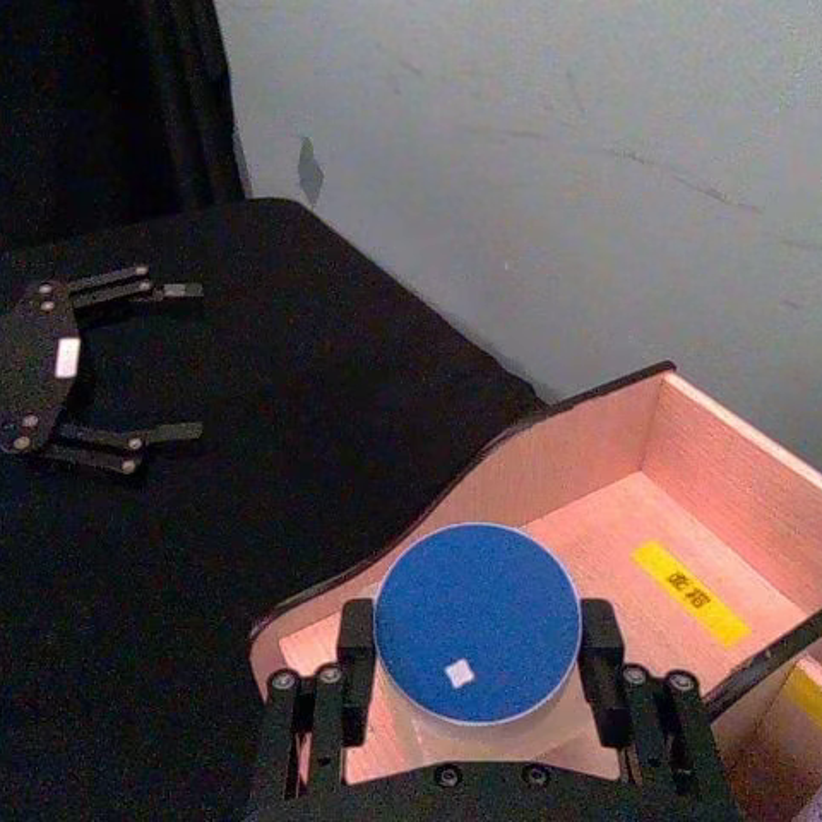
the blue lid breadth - 4.6 cm
